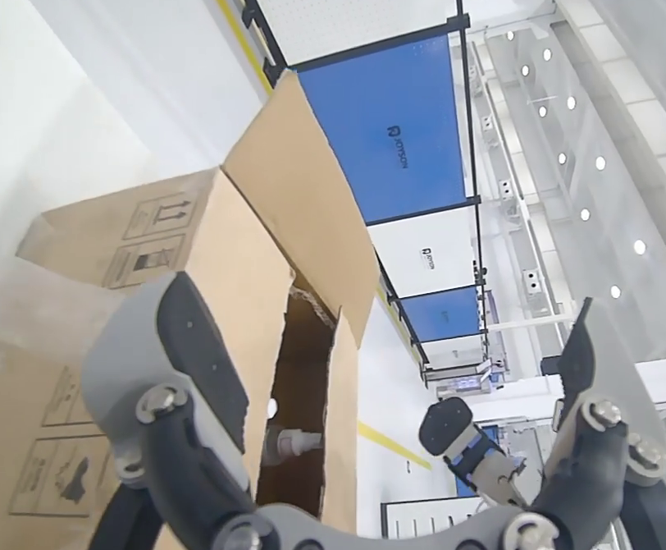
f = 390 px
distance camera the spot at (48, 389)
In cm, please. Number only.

20.7

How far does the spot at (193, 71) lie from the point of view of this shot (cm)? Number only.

167.6

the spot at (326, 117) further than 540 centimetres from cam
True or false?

false

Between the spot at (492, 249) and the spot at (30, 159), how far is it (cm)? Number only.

808.0

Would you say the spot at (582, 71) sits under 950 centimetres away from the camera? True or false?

true

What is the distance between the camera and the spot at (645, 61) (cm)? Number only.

576.5

